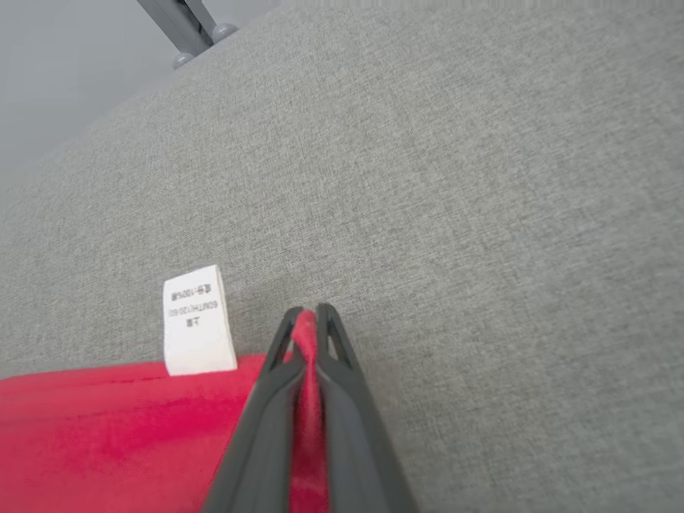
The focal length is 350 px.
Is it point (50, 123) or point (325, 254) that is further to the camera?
point (50, 123)

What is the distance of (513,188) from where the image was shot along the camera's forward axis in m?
0.128

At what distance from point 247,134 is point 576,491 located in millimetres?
190

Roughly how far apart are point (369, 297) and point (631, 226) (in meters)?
0.081

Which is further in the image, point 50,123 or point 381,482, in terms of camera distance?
point 50,123

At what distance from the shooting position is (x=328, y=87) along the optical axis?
0.179 m

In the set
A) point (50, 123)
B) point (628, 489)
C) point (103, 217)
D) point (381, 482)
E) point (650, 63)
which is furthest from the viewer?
point (50, 123)

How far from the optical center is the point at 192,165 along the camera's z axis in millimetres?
188

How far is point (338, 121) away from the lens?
0.166m

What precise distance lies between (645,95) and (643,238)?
2.16 inches

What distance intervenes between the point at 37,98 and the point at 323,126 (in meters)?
0.569

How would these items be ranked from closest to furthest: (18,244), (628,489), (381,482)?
1. (381,482)
2. (628,489)
3. (18,244)

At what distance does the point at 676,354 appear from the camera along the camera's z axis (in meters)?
0.096

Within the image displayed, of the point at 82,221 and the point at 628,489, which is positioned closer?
the point at 628,489

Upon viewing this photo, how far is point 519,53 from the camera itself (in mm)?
153

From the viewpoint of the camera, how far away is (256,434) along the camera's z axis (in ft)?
0.196

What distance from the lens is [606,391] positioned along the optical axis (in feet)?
0.318

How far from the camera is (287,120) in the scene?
17.8cm

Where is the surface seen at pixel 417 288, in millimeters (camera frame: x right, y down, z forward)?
(25, 11, 122)

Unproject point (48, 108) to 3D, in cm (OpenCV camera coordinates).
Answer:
(-44.5, -22.7, 50.0)

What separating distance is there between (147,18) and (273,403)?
567mm

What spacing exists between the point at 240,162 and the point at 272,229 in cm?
4.8

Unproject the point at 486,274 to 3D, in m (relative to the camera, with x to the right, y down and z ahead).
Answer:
(0.046, 0.006, 0.118)
